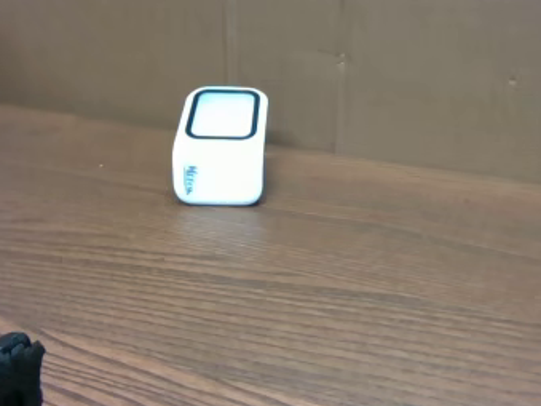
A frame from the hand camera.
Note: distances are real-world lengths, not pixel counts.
Operator: Calculate the distance from the spot at [102, 315] to the spot at [23, 151].
Robot: 35.6 centimetres
Operator: What's the depth of the spot at [327, 323] in this frame?
Robot: 37.8 centimetres
Operator: distance from camera to the spot at [102, 315]?
Robot: 39.0 centimetres
Operator: Which object lies further away from the lens, the spot at [417, 288] or the spot at [358, 141]?
Robot: the spot at [358, 141]
